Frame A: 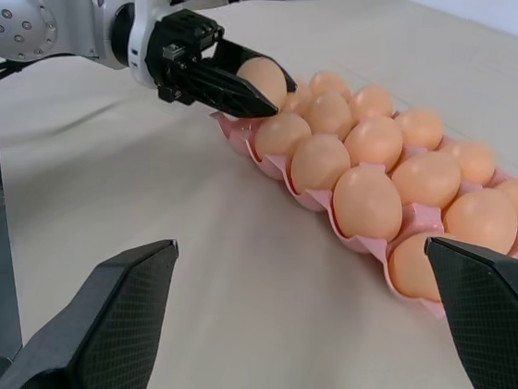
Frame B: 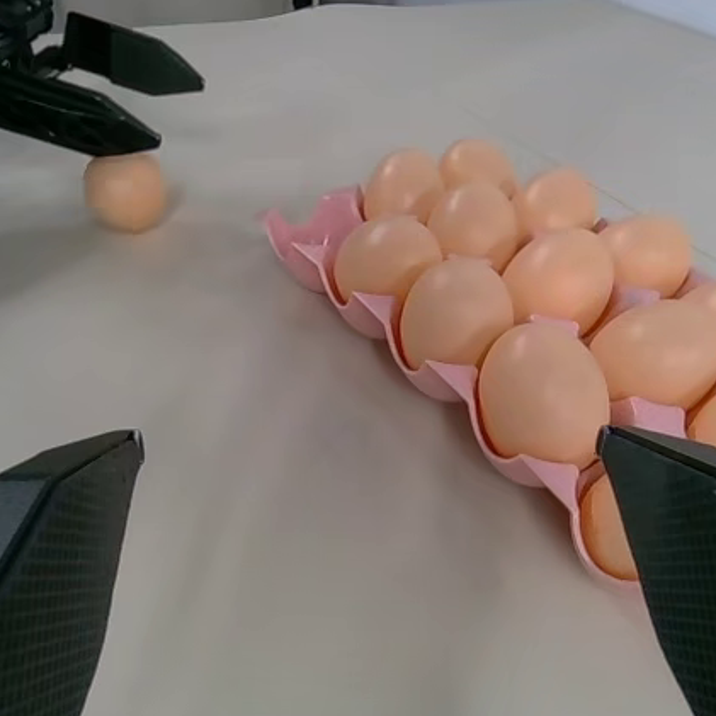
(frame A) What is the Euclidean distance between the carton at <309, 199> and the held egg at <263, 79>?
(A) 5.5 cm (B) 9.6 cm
B
